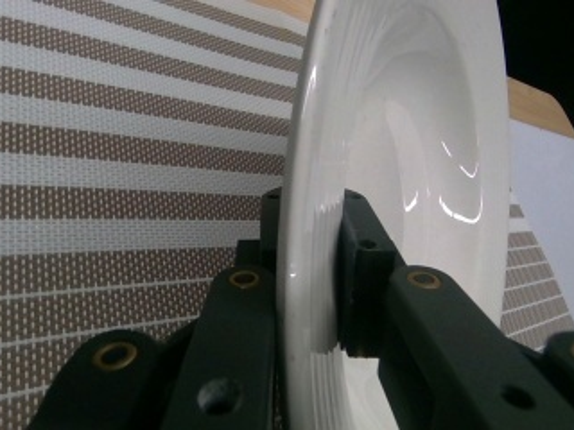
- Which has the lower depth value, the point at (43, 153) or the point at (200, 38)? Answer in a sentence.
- I'd say the point at (43, 153).
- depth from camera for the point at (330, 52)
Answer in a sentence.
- That's 8.0 cm.
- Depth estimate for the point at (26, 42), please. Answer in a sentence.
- That's 13.7 cm.
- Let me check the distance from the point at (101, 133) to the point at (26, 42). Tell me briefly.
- Around 4.3 cm, point to point.
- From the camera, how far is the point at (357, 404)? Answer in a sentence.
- The camera is 12.7 cm from the point at (357, 404).
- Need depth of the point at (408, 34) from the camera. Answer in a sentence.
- I'd estimate 15.5 cm.
